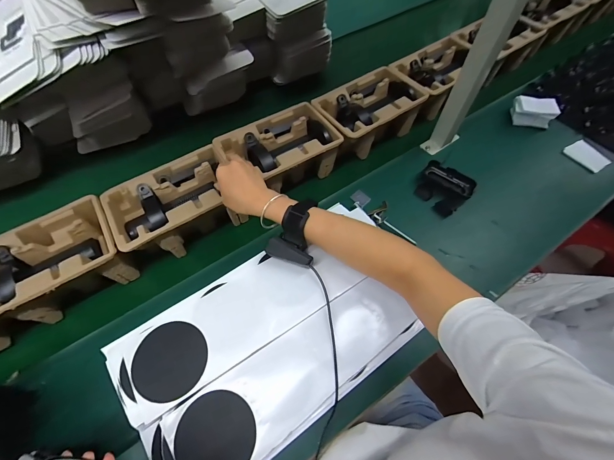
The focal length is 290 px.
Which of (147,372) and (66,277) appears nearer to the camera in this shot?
(147,372)

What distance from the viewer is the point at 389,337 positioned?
40.6cm

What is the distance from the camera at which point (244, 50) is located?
0.739 m

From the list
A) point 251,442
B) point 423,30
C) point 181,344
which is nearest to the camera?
point 251,442

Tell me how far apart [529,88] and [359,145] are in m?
0.520

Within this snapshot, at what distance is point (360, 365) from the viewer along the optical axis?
401 millimetres

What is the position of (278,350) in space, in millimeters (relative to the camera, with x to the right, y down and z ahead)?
(-39, 165, 395)

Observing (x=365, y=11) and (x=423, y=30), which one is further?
(x=365, y=11)

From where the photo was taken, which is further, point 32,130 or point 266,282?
point 32,130

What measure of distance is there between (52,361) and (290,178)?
20.56 inches

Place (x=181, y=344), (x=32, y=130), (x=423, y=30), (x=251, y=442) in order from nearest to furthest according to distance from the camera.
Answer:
(x=251, y=442) < (x=181, y=344) < (x=32, y=130) < (x=423, y=30)

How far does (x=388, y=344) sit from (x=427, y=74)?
0.624m

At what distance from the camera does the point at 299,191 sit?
2.152 ft

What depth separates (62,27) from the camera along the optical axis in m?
0.598

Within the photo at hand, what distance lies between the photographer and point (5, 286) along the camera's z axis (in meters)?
0.431

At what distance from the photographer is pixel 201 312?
403 millimetres

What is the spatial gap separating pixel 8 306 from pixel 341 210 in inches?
20.30

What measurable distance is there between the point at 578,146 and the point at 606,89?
7.27 inches

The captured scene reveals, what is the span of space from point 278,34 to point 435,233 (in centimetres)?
61.1

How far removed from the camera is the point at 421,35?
124.2 cm

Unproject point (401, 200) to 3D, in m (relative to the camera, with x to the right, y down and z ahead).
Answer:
(0.201, -0.063, 0.612)

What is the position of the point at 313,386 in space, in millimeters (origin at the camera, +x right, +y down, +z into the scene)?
(8, 205, 377)

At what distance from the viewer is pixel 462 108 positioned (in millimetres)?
587
